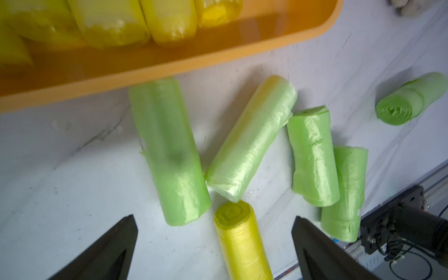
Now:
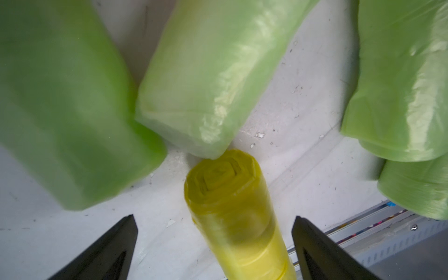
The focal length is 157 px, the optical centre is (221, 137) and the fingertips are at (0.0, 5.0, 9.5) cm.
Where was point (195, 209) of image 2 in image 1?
[223, 228]
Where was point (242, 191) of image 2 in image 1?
[246, 220]
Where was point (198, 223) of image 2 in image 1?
[223, 237]
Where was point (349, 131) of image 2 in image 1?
[296, 190]
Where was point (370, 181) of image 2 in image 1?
[316, 222]
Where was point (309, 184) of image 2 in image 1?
[280, 223]
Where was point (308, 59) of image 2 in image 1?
[271, 155]
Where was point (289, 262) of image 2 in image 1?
[271, 272]
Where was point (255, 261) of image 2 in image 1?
[252, 264]
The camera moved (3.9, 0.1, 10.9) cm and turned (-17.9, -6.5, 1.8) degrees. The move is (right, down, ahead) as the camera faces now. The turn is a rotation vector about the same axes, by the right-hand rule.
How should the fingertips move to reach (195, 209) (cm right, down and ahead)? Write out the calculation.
In image 1: (223, 228)
Lens distortion: small
Corrected for the turn = (223, 228) rotated by (17.9, 6.5, -1.8) degrees = (242, 171)
Disparity in x = 242 − 195 = 47 px
Pixels from centre = 242 − 221 = 21 px
Depth = (focal length × move right − pixels from centre × move ahead) / disparity = (157 × 3.9 − 21 × 10.9) / 47 = (612.3 − 228.9) / 47 = 383.4 / 47 = 8.2 cm
Right of the camera ≈ -1.4 cm
Down from the camera ≈ 3.5 cm
Offset = (right, down, depth) − fingertips = (-1.4, 3.5, 8.2) − (0.0, 5.0, 9.5) = (-1.4, -1.5, -1.3) cm
Between the fingers? no
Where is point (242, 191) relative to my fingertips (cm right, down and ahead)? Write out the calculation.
In image 1: (246, 220)
Lens distortion: small, but non-square pixels can throw off triangulation
Estimated depth ≈ 8.5 cm
Right of the camera ≈ 1.1 cm
Down from the camera ≈ 2.7 cm
Offset = (right, down, depth) − fingertips = (1.1, 2.7, 8.5) − (0.0, 5.0, 9.5) = (1.1, -2.3, -1.0) cm
Between the fingers? no
